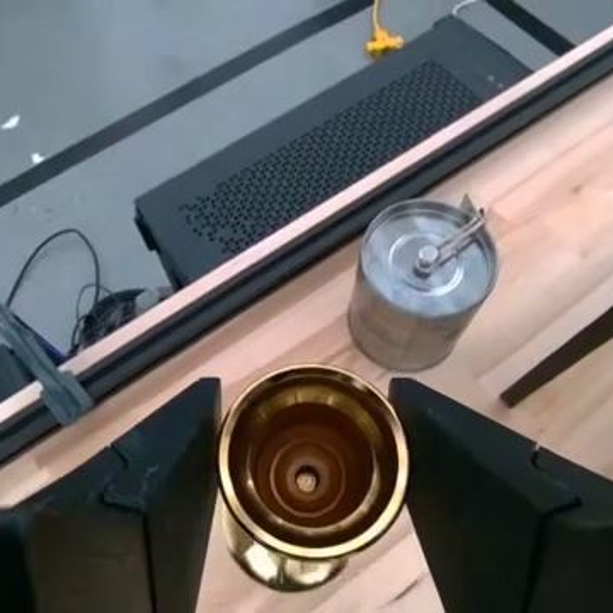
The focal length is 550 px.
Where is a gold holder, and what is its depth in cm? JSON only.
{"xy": [312, 460], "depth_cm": 10.4}
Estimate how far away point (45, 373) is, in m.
0.352
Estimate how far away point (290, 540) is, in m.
0.095
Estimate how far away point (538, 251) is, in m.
0.404
